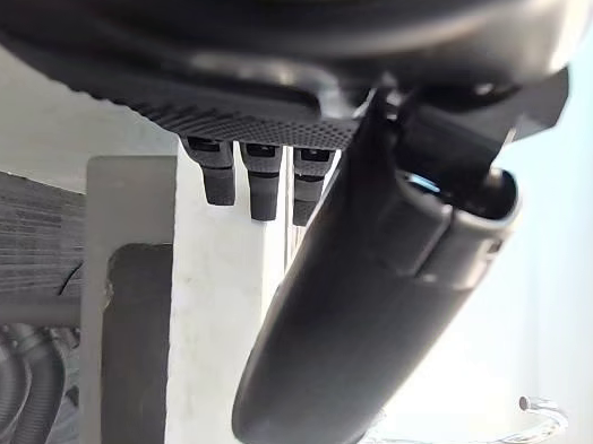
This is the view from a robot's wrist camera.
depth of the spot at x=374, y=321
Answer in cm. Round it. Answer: About 6 cm from the camera.
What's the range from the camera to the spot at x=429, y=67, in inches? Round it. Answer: About 2 in.
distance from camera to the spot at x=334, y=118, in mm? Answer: Around 61 mm.
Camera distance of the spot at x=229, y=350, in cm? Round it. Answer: The spot at x=229, y=350 sits about 18 cm away.
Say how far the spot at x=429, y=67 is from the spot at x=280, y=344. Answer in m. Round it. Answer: Around 0.06 m, point to point.
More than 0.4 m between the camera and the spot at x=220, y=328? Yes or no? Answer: No.
